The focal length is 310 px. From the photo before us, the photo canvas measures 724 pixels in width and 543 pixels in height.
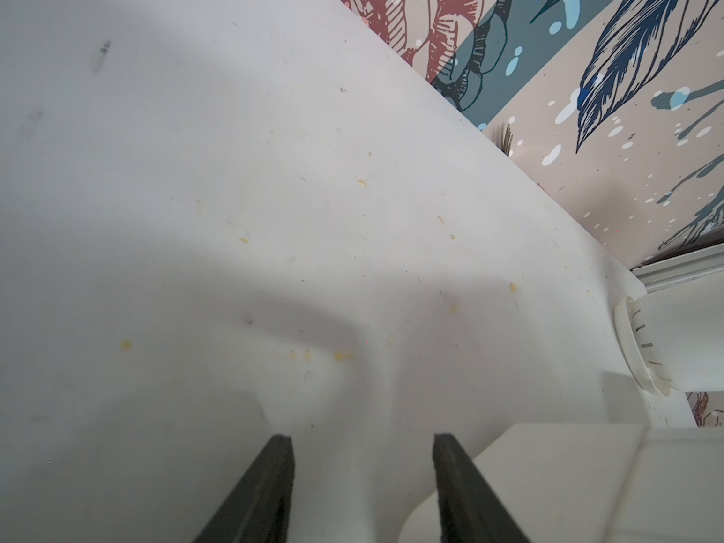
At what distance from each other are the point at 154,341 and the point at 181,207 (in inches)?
1.68

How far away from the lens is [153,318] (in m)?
0.094

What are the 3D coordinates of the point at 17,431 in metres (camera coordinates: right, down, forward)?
(-0.076, 0.033, 0.071)

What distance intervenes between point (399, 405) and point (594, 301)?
1.147 ft

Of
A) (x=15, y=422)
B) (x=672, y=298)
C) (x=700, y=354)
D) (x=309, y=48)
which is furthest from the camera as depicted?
(x=672, y=298)

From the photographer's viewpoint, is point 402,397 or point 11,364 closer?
point 11,364

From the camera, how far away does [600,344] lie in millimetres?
339

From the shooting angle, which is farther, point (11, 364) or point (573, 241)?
point (573, 241)

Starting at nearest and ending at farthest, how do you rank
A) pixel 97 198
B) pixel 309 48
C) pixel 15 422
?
pixel 15 422
pixel 97 198
pixel 309 48

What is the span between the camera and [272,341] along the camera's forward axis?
0.113m

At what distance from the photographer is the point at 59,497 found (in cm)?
7.2

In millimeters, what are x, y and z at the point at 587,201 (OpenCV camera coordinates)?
(350, -101, 482)

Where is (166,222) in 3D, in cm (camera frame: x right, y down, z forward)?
(-6.4, -1.5, 10.4)

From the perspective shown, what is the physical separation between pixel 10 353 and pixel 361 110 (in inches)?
7.18

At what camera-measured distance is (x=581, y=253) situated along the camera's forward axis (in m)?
0.404

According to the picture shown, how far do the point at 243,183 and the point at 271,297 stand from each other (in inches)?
1.75

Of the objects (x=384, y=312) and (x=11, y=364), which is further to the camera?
(x=384, y=312)

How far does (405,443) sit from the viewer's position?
136 mm

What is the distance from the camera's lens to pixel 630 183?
462 mm

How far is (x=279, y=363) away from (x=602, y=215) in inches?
23.68

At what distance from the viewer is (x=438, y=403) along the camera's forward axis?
156 mm

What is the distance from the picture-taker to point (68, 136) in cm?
9.5

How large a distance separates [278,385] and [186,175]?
76 millimetres
